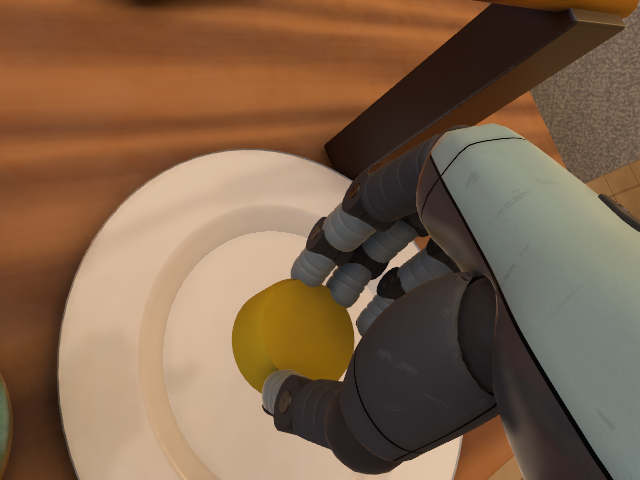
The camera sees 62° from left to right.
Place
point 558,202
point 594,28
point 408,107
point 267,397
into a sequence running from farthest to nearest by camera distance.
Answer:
point 408,107
point 594,28
point 267,397
point 558,202

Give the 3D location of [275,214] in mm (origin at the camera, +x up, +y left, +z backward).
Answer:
(16, 28, -335)

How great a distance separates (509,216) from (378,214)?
7.4 cm

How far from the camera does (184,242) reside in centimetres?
29.1

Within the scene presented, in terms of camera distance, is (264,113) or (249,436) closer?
(249,436)

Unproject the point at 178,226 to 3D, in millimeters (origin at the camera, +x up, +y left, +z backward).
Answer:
(7, 78, -290)

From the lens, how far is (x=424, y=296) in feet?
0.339

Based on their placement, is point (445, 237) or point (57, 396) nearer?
point (445, 237)

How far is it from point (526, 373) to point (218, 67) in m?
0.333

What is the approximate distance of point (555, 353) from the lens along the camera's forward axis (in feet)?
0.253

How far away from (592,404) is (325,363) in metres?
0.130

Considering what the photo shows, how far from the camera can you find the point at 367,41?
1.544 feet

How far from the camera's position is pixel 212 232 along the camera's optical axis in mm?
306

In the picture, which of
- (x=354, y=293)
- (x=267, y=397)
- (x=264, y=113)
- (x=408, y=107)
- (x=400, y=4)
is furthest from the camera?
(x=400, y=4)

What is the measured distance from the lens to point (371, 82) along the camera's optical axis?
0.454 m

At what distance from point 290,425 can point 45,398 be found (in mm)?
149

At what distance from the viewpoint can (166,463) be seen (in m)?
0.247

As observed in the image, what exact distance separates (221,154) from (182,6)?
124 mm

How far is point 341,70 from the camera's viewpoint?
1.434ft

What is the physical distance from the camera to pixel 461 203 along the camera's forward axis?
4.48 inches

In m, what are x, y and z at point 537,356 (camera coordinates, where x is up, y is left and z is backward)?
(-0.017, -0.032, -0.079)

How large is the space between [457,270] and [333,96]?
263mm

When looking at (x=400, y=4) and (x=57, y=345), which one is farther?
(x=400, y=4)
